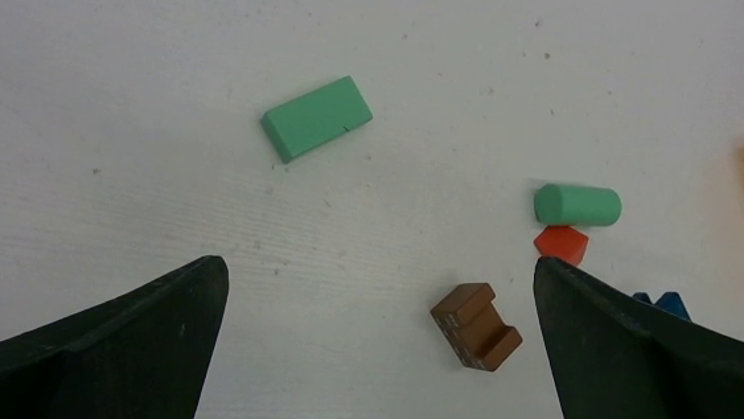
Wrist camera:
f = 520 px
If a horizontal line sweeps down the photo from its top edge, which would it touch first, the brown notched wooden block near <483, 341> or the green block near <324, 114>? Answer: The green block
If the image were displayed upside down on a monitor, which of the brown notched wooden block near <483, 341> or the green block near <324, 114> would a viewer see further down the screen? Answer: The green block
